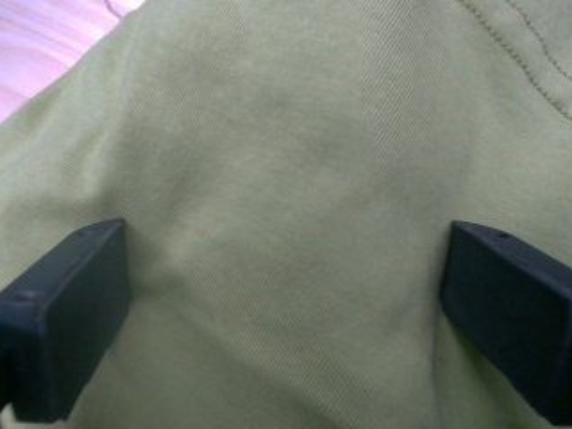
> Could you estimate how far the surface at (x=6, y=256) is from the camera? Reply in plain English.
It's roughly 0.077m from the lens.
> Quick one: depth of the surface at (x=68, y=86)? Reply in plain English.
Maybe 0.095m.
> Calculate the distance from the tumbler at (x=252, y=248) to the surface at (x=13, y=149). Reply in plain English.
I don't see any tumbler in this image.
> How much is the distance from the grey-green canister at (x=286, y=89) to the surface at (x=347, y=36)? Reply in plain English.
The camera can't see the grey-green canister from here.
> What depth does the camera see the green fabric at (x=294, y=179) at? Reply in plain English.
It's about 0.081m away.
